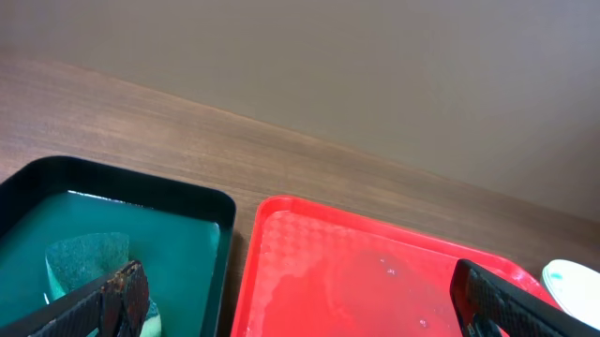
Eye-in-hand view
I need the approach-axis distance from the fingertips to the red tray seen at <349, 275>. 18.1 cm
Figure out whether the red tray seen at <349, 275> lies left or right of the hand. right
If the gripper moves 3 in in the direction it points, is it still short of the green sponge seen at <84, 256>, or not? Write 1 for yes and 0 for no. 1
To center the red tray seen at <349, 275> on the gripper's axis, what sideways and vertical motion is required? 5.5 cm to the right; 18.2 cm down
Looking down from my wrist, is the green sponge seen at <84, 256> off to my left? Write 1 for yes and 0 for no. 1
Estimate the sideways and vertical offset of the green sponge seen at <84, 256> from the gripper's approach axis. 16.1 cm to the left; 8.6 cm down
